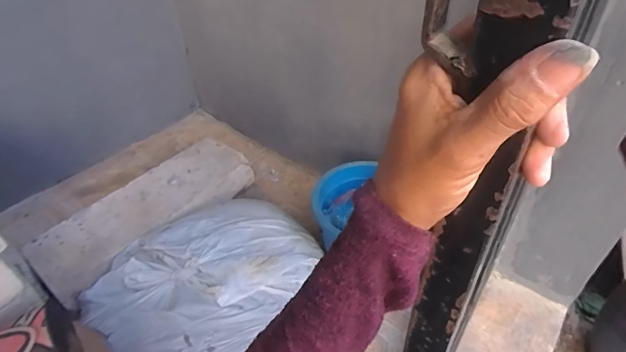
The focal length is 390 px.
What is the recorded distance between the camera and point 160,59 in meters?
1.498

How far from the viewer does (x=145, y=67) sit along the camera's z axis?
1.492m

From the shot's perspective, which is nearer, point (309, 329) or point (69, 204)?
point (309, 329)

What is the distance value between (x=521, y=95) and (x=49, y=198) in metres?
1.437

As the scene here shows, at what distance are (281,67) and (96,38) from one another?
66.2cm

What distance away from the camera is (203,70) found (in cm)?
146.8

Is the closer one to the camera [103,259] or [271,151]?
[103,259]

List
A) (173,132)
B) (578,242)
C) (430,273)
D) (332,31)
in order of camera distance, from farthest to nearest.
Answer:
1. (173,132)
2. (332,31)
3. (578,242)
4. (430,273)

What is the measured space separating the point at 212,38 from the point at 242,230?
27.68 inches

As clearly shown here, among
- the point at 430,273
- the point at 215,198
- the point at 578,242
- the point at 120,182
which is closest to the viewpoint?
the point at 430,273

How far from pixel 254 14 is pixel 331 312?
1004 mm

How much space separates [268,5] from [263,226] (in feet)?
1.883

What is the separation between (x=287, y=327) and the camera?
0.266 meters

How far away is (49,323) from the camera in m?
0.635

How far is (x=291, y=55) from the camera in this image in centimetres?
108.7

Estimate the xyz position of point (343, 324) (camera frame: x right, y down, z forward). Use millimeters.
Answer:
(20, 96, 256)

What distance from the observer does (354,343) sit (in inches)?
10.87

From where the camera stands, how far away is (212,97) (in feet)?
4.972

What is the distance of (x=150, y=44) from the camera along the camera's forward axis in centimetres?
143.1

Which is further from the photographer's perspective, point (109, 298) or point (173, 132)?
point (173, 132)

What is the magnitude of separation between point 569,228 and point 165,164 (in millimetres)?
1044

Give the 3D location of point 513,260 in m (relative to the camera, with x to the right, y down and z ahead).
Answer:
(0.481, 0.203, 0.945)

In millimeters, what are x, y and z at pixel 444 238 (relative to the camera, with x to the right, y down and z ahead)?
(83, 39, 247)
